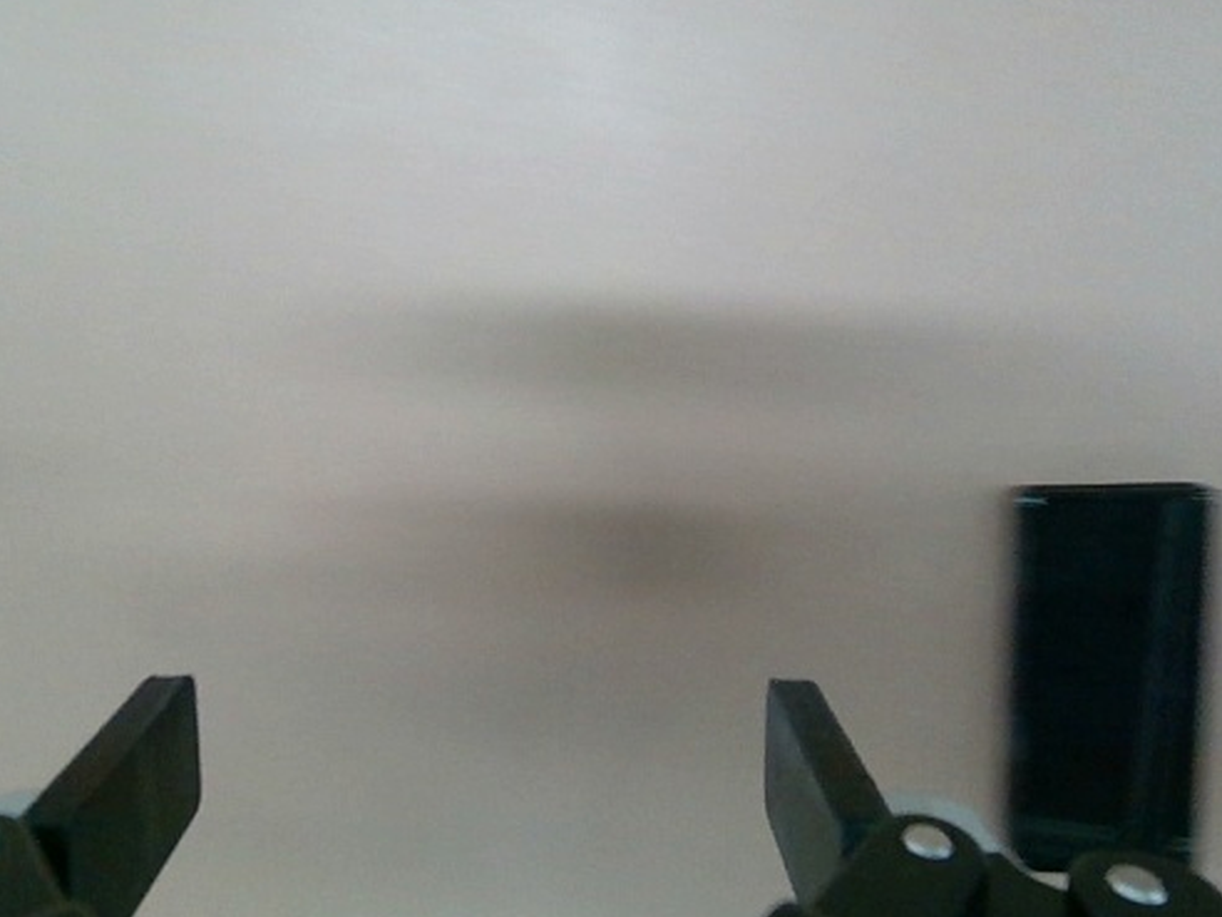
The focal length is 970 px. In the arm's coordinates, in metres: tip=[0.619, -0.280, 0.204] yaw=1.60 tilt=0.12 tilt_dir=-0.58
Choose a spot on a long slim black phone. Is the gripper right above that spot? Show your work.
Long slim black phone: pixel (1111, 674)
Going straight down, the gripper lands at: (556, 395)
Gap right in the image ≈ 0.217 m
Gap up in the image ≈ -0.111 m
Image right, in the arm's axes = (cos(yaw), sin(yaw)) = (cos(1.60), sin(1.60)) = (-0.029, 1.000)
Image up, in the arm's axes = (-sin(yaw), cos(yaw)) = (-1.000, -0.029)
Move = gap right × image right + gap up × image up = 0.217 × (-0.029, 1.000) + (-0.111) × (-1.000, -0.029) = (0.105, 0.220) m
New position = tip + move = (0.619, -0.280) + (0.105, 0.220) = (0.724, -0.060) m
Distance to move = √(0.105² + 0.220²) = 0.244 m
Lined up (within 0.02 m)? 0.244 ≥ 0.02, so no
